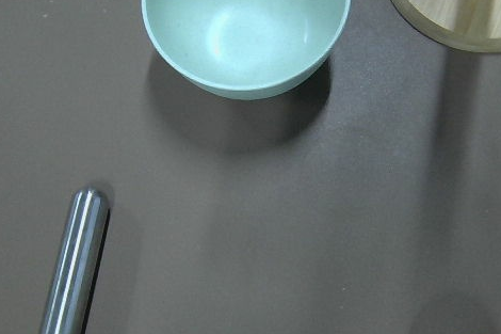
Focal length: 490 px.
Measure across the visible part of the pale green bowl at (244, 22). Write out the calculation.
Real size ≈ 12.5 cm
Edge pixels: (145, 25), (343, 25)
Apparent size = 343 − 145 = 198 px
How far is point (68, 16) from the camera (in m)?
0.382
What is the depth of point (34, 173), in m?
0.355
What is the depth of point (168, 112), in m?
0.361
